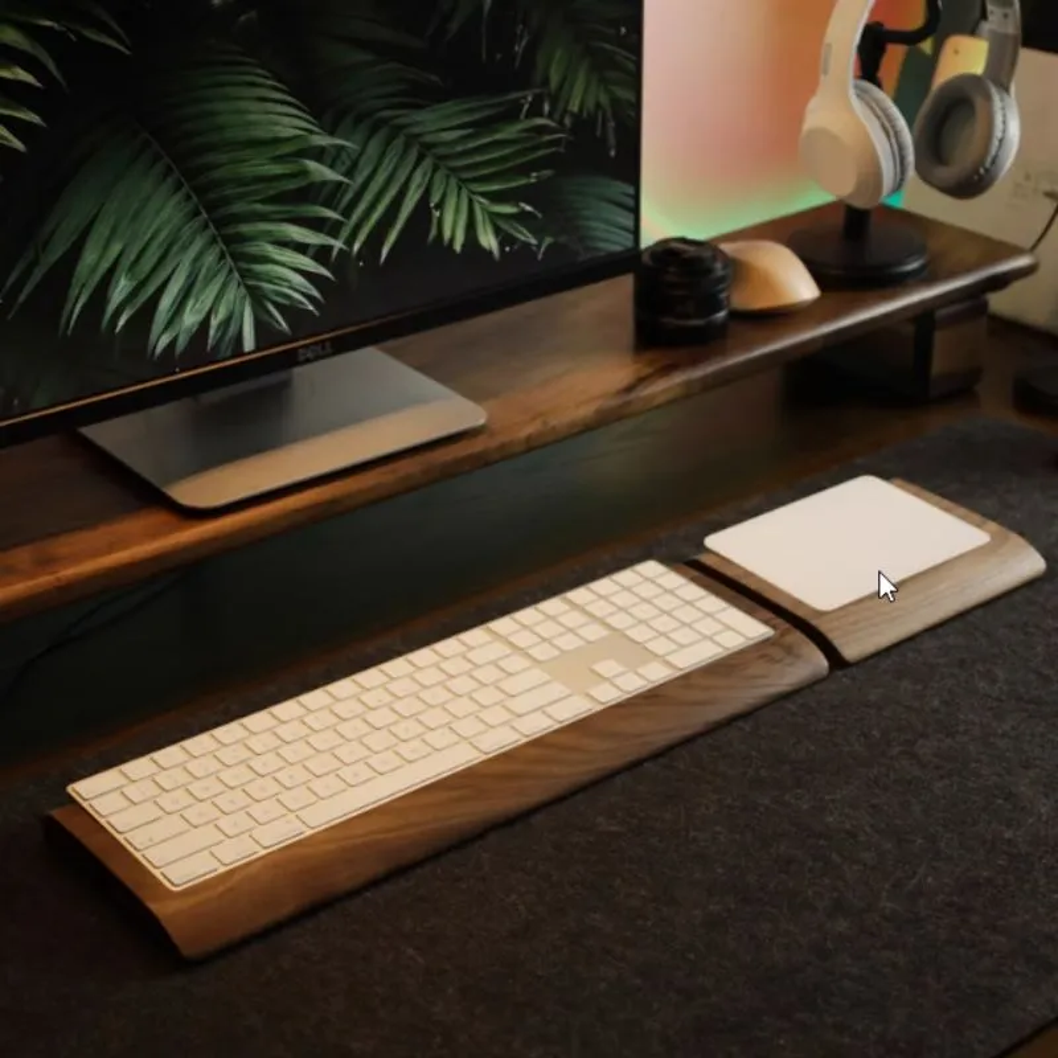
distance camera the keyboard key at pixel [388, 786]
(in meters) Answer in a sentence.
The camera is separated from the keyboard key at pixel [388, 786] by 1.49 m.

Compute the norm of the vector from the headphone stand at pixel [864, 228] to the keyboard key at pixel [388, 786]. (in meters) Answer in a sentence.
The distance of the headphone stand at pixel [864, 228] from the keyboard key at pixel [388, 786] is about 0.71 m.

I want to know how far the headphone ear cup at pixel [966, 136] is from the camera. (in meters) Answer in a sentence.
In this image, the depth of the headphone ear cup at pixel [966, 136] is roughly 1.94 m.

